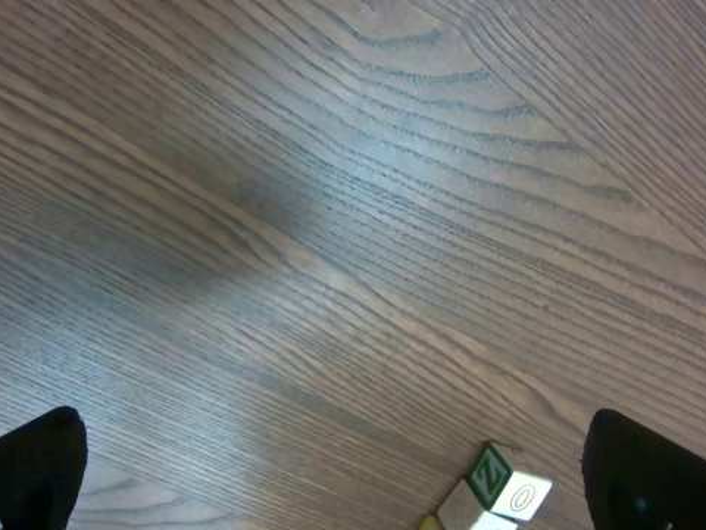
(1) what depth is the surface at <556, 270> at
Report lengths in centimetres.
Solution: The depth is 28.2 cm.
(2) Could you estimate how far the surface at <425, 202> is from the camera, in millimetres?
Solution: Looks like 251 mm.
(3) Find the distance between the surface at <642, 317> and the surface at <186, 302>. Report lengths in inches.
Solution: Roughly 10.8 in.
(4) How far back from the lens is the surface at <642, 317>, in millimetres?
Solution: Close to 307 mm.
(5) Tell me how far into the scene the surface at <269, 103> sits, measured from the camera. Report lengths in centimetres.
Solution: I'd estimate 21.9 cm.
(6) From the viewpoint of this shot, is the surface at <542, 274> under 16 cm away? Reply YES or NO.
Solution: NO
